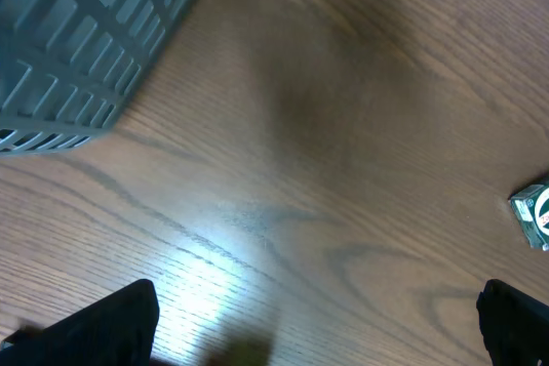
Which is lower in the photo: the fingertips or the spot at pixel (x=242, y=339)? the spot at pixel (x=242, y=339)
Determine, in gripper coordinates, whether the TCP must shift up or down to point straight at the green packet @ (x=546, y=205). down
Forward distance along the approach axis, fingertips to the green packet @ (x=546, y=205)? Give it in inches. 9.2 in
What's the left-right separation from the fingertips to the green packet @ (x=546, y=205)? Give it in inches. right: 9.6 in
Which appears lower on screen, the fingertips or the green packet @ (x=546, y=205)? the fingertips
